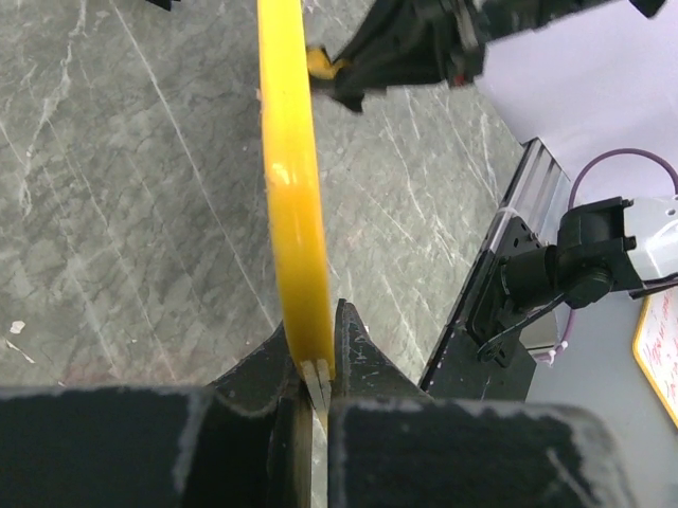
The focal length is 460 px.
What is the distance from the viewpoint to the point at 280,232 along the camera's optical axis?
61 millimetres

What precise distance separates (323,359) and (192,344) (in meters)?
0.247

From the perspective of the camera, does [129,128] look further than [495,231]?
No

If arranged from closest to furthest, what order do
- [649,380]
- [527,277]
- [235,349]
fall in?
[235,349] < [527,277] < [649,380]

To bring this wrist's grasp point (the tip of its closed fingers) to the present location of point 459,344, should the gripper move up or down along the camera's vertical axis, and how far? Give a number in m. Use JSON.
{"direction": "down", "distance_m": 0.072}

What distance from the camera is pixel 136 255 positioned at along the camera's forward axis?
29.9 centimetres

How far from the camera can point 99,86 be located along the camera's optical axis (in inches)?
12.47

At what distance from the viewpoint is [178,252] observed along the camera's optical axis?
316 millimetres

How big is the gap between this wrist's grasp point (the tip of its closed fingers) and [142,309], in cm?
18.8

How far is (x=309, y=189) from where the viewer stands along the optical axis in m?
0.061

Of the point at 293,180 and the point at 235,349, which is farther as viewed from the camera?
the point at 235,349

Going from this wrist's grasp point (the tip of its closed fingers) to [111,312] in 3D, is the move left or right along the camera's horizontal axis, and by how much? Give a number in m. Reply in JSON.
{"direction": "left", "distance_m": 0.136}

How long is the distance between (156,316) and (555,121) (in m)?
0.623

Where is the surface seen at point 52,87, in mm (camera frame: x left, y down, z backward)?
(185, -108, -298)

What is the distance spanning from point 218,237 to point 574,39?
1.765 feet

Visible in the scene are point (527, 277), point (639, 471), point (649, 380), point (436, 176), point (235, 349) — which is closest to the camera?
point (235, 349)

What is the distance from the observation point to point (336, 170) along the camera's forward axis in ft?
1.401

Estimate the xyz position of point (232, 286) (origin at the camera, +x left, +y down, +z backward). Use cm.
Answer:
(7.7, 2.3, -33.2)

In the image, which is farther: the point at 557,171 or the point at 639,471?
the point at 557,171

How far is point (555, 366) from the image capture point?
544 millimetres

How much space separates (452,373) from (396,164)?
0.720 feet

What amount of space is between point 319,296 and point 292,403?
0.72 inches

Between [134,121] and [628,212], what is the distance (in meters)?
0.423

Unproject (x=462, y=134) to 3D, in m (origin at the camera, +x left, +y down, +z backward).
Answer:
(-0.157, -0.151, -0.577)

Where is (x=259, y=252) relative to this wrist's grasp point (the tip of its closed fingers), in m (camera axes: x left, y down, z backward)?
(0.059, -0.020, -0.204)

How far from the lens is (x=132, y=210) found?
1.004 ft

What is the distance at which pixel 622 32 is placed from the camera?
55.7cm
